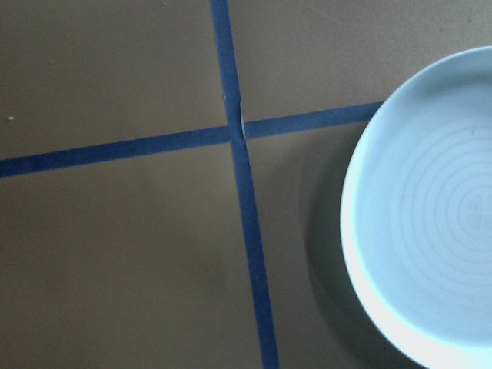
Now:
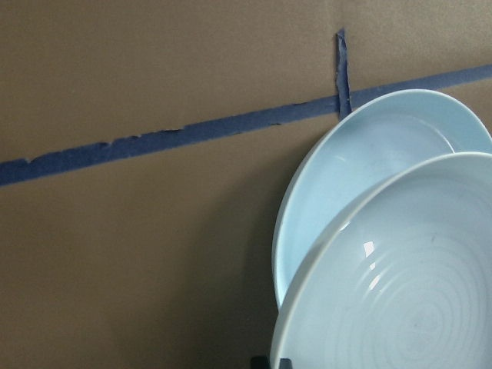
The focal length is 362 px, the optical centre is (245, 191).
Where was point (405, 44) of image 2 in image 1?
out of view
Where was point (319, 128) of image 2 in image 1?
out of view
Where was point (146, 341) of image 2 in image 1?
out of view
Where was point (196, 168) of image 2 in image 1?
out of view
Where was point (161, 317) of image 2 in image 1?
out of view
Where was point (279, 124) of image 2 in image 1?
out of view
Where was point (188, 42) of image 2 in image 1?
out of view
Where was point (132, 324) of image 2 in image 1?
out of view
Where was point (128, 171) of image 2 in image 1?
out of view
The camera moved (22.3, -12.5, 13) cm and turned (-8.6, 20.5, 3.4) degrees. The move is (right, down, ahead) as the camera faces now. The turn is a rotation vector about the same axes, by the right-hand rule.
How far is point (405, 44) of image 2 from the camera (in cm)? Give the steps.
In image 1: out of view, so can't triangulate
Depth ≈ 22.6 cm
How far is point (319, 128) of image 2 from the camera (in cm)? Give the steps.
In image 1: out of view, so can't triangulate
Depth ≈ 21.1 cm
